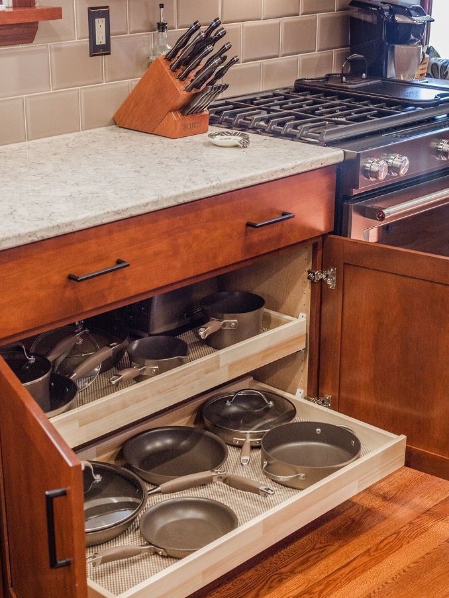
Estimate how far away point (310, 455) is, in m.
1.988
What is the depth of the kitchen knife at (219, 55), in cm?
206.9
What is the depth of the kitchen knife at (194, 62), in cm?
206.8
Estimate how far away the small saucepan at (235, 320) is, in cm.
207.4
